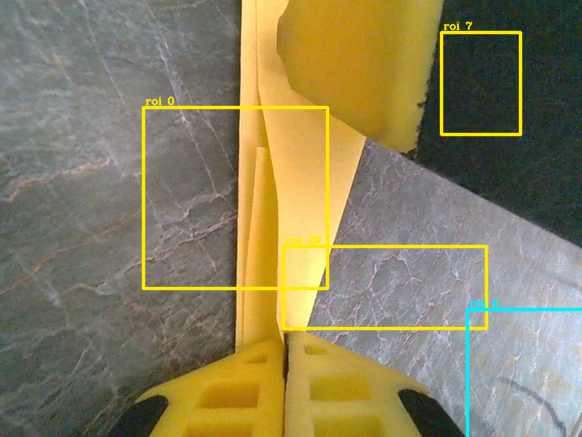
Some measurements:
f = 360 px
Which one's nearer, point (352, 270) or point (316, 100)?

Point (316, 100).

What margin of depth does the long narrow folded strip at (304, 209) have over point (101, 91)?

Approximately 3.5 centimetres.

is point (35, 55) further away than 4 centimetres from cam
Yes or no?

Yes.

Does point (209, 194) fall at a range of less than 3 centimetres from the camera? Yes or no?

No.

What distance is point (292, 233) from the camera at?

Approximately 9.9 centimetres.

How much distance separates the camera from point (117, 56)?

Approximately 6.8 centimetres.

